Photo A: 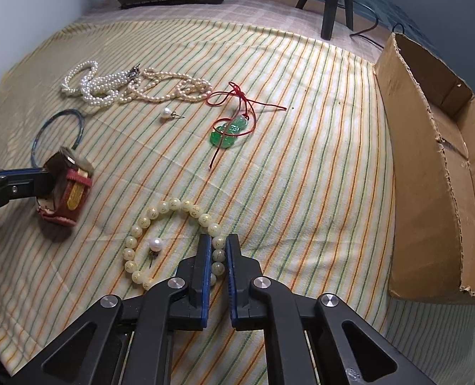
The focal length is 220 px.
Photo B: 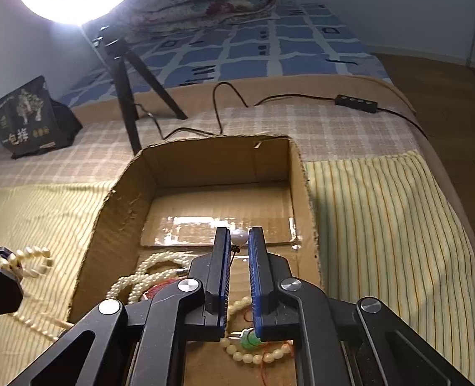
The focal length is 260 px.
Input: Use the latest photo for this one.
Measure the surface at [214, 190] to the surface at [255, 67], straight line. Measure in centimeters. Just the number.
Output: 39.6
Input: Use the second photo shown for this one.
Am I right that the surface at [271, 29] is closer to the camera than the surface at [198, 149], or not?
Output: no
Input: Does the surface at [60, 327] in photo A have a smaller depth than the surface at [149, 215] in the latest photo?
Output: yes
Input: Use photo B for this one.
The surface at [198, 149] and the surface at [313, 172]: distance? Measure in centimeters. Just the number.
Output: 13.0
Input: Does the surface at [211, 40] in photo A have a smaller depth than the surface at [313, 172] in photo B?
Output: yes
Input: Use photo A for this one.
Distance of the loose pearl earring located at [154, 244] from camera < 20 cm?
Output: yes
